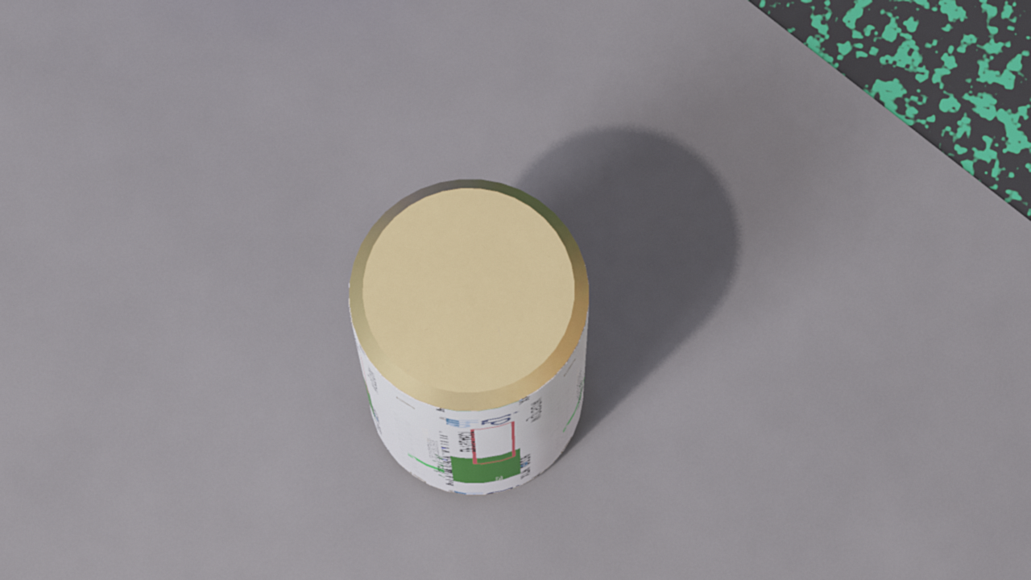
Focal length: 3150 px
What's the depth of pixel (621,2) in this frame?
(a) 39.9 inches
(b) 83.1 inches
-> a
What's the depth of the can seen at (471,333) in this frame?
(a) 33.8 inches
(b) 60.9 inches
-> a
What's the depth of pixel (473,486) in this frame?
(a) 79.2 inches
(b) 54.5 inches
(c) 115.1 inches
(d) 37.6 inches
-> d
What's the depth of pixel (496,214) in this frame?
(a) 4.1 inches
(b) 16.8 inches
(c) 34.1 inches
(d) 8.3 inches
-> c
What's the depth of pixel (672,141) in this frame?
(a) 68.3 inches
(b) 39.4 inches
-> b
